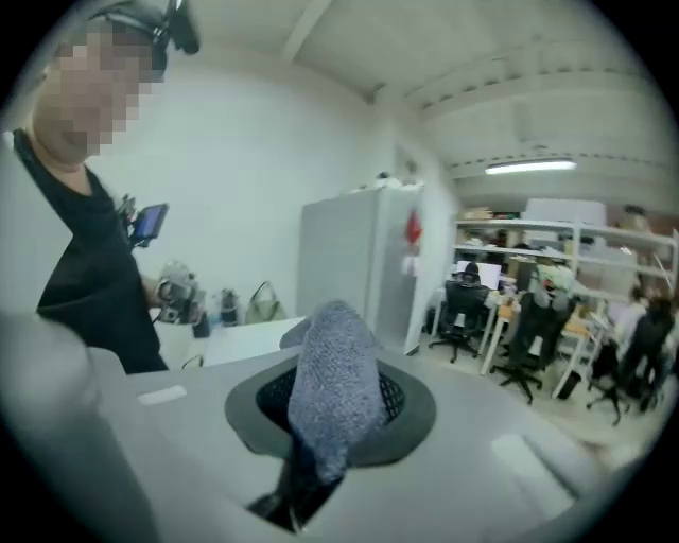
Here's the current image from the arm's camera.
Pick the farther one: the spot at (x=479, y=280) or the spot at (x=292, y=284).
the spot at (x=479, y=280)
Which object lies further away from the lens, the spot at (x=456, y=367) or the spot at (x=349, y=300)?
the spot at (x=456, y=367)
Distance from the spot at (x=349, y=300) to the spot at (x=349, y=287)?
5.1 cm
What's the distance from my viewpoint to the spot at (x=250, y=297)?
84.7 cm
